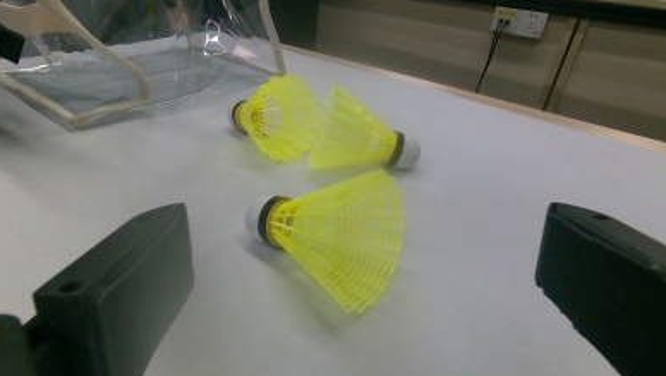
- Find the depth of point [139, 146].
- 11.6 in.
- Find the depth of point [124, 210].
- 8.9 in.
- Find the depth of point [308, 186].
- 10.3 in.
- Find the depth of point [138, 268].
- 2.4 in.
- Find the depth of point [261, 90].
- 11.3 in.
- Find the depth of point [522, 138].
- 14.0 in.
